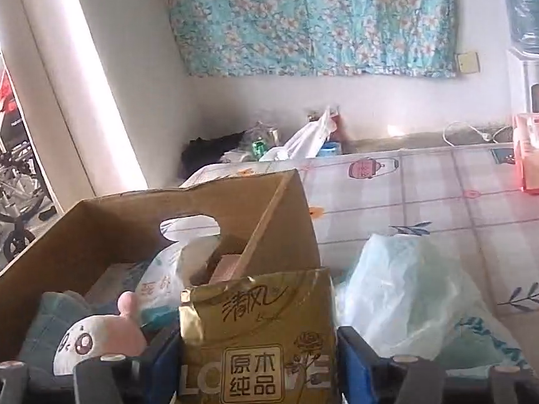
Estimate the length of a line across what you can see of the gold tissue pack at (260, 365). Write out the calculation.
Actual size: about 4.0 cm
Edges: (181, 369), (336, 363)
Size in pixels = sqrt((336 - 181)^2 + (369 - 363)^2) = 155 px
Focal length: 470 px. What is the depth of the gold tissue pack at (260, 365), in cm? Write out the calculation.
Distance from the camera = focal length * actual size / size in pixels = 470 * 4.0 / 155 = 12.1 cm
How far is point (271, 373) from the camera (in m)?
0.112
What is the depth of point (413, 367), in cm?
9.0
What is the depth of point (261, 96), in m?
2.049
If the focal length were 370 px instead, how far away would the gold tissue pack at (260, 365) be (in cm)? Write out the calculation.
Distance from the camera = focal length * actual size / size in pixels = 370 * 4.0 / 155 = 9.5 cm
